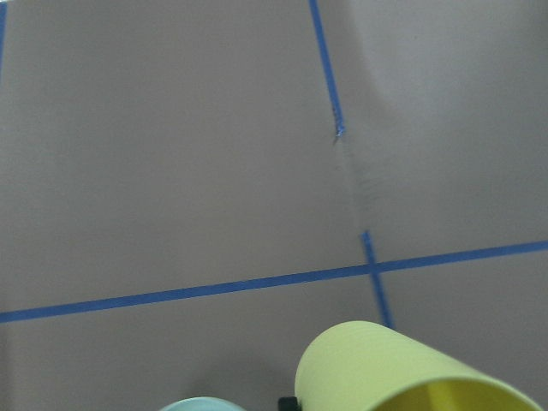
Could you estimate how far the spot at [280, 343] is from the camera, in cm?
38.2 centimetres
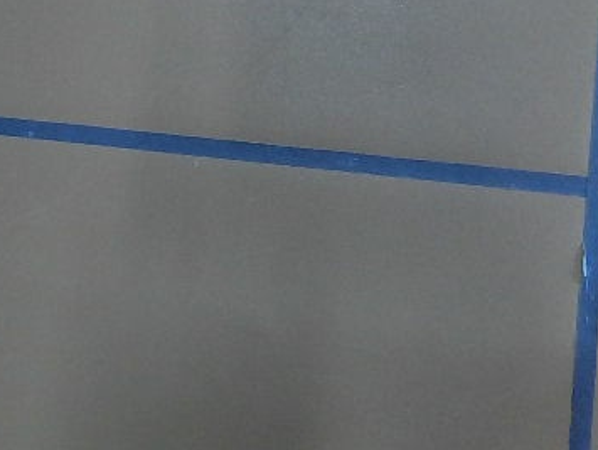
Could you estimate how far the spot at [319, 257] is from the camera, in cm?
39.0 centimetres
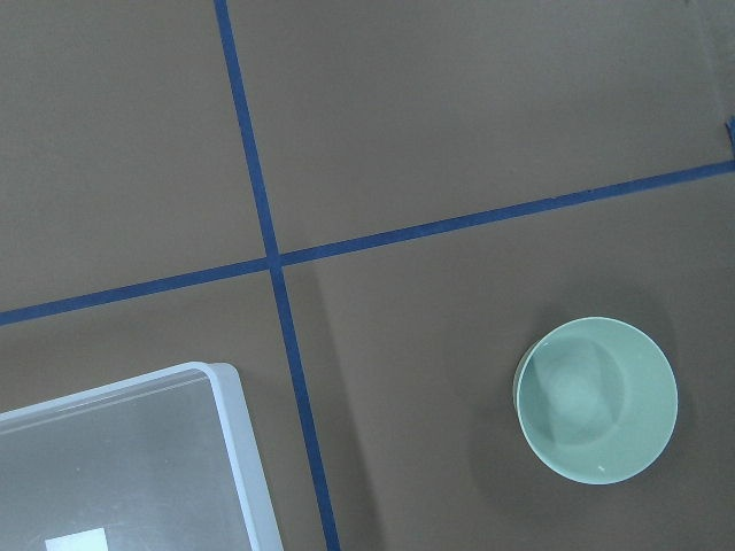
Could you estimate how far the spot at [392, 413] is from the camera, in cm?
41.8 centimetres
